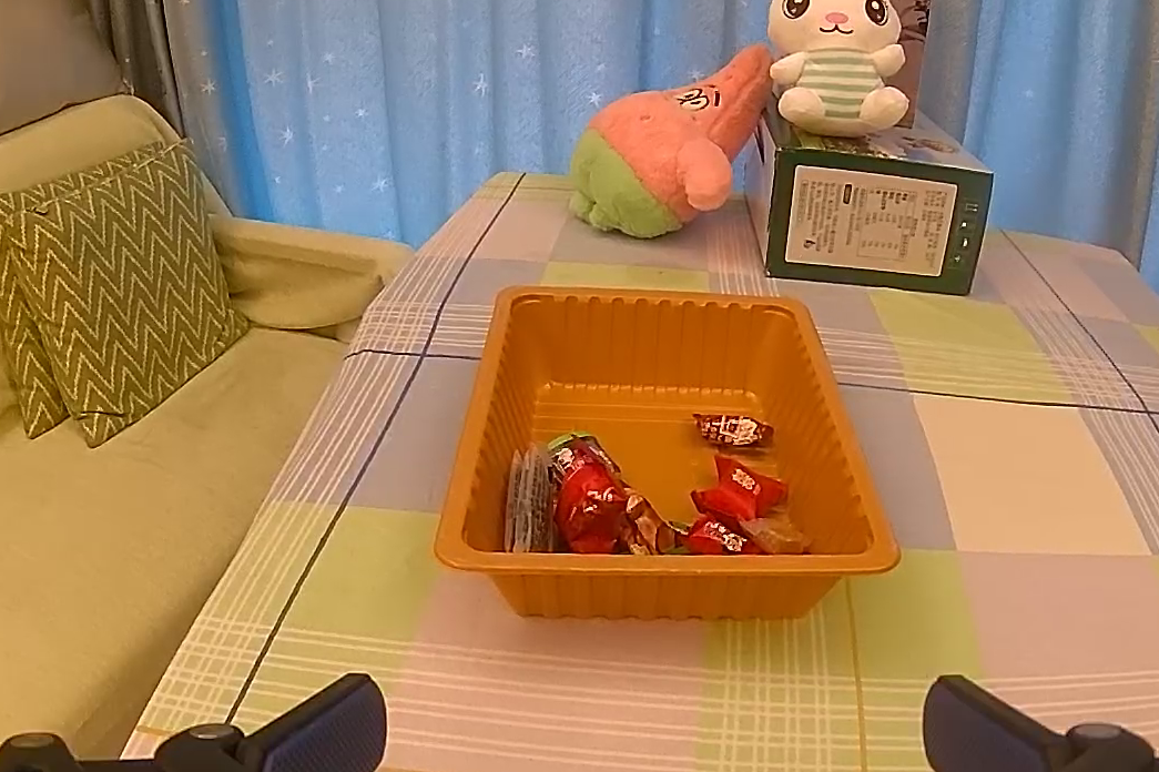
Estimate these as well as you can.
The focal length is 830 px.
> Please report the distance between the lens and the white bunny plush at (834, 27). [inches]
25.4 in
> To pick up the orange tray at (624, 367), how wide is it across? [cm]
21.3 cm
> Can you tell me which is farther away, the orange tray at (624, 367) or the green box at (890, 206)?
the green box
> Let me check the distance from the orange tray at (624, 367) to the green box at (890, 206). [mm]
308 mm
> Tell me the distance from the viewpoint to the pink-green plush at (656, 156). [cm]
73.5 cm
